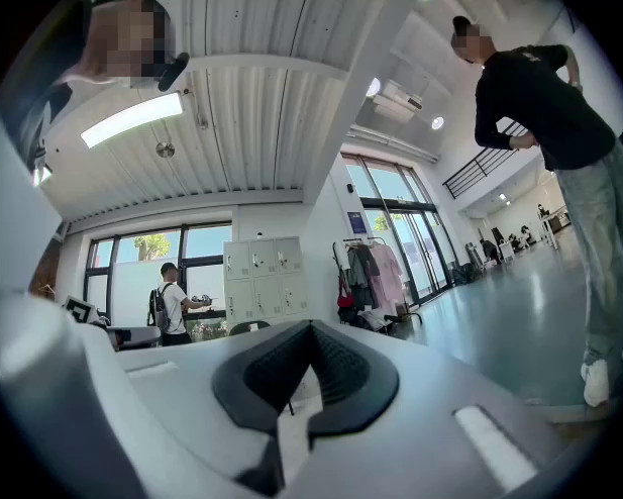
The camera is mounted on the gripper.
What distance separates the clothes rack at (x=374, y=280) from the camera, in feet? Number only.
6.7
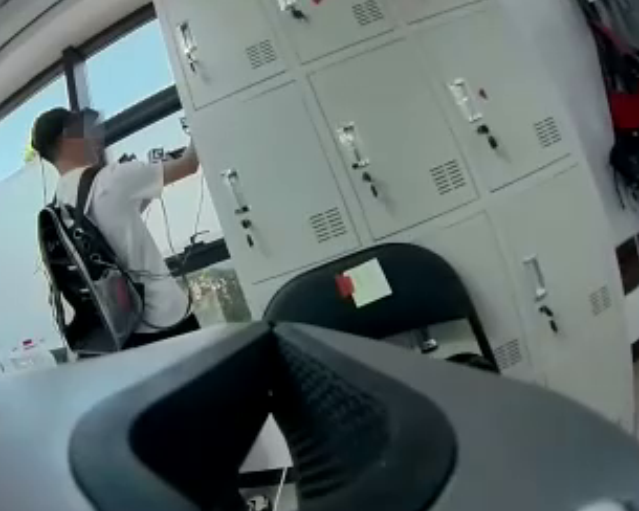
What distance separates the surface at (x=447, y=239) from the camera, in feet? Number only.
2.3
